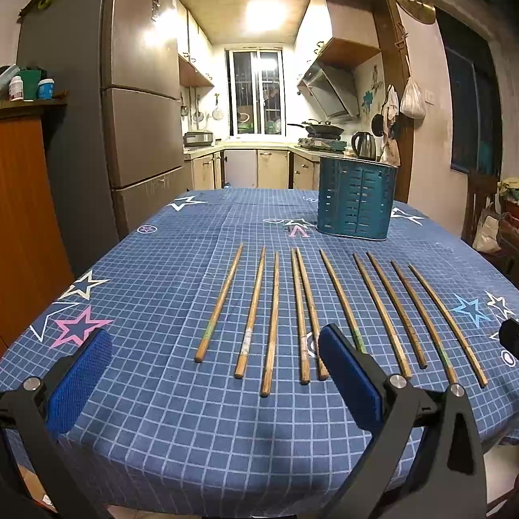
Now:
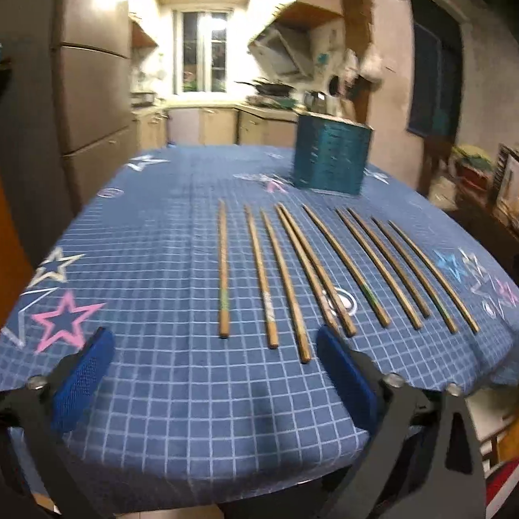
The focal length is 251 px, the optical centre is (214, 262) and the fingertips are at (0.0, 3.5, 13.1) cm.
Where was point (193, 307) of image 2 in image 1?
[182, 333]
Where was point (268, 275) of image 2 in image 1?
[258, 314]
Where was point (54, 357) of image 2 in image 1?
[62, 353]
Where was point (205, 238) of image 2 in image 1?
[214, 277]
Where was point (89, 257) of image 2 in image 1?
[112, 282]
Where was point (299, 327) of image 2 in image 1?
[268, 363]
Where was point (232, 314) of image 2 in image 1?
[212, 344]
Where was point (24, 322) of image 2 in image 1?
[47, 324]
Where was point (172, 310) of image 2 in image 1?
[164, 333]
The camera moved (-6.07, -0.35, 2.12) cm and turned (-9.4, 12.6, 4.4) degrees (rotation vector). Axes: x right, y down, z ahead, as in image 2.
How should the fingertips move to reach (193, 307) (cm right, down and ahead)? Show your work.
Same point in image 1: (182, 333)
Lens distortion: small
With the camera's turn undone = (182, 333) rotated by (9.4, -12.6, -4.4) degrees = (130, 297)
Disparity in x = 130 - 193 = -63 px
Pixels from centre = 130 - 214 = -84 px
Depth = (focal length × move right - pixels from centre × move ahead) / disparity = (251 × (-6.07) - (-84) × 2.12) / (-63) = (-1523.57 - (-178.08)) / (-63) = -1345.49 / (-63) = 21.4 cm
Right of the camera = (x - centre x) × depth / focal length = (193 - 214) × 21.4 / 251 = -1.8 cm
Down from the camera = (y - centre y) × depth / focal length = (307 - 262) × 21.4 / 251 = 3.8 cm
Offset = (right, down, depth) - fingertips = (-1.8, 3.8, 21.4) - (0.0, 3.5, 13.1) = (-1.8, 0.3, 8.3) cm
If I closed now, would that point be between the fingertips? no
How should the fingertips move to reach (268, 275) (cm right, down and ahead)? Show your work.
Same point in image 1: (258, 314)
Lens distortion: small
With the camera's turn undone = (258, 314) rotated by (9.4, -12.6, -4.4) degrees = (204, 270)
Disparity in x = 204 - 268 = -64 px
Pixels from centre = 204 - 214 = -10 px
Depth = (focal length × move right - pixels from centre × move ahead) / disparity = (251 × (-6.07) - (-10) × 2.12) / (-64) = (-1523.57 - (-21.2)) / (-64) = -1502.37 / (-64) = 23.5 cm
Right of the camera = (x - centre x) × depth / focal length = (268 - 214) × 23.5 / 251 = 5.1 cm
Down from the camera = (y - centre y) × depth / focal length = (275 - 262) × 23.5 / 251 = 1.2 cm
Offset = (right, down, depth) - fingertips = (5.1, 1.2, 23.5) - (0.0, 3.5, 13.1) = (5.1, -2.3, 10.4) cm
If I closed now, would that point be between the fingertips? no
